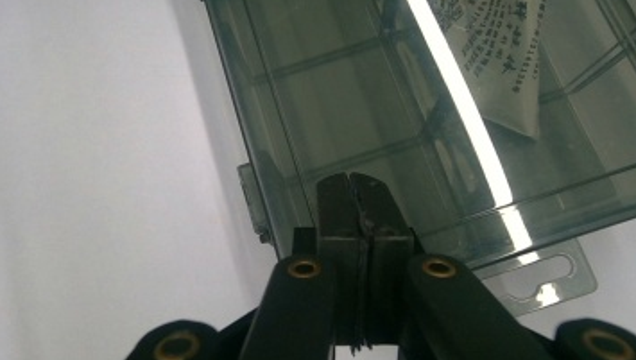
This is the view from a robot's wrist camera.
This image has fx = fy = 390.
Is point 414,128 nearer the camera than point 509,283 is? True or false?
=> False
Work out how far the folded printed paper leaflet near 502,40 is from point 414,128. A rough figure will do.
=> The segment joining the folded printed paper leaflet near 502,40 and point 414,128 has a length of 5cm.
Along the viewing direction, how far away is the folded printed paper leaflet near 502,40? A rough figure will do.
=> The depth of the folded printed paper leaflet near 502,40 is 15cm.
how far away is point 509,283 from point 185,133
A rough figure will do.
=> Straight-line distance, point 185,133 to point 509,283: 14cm.
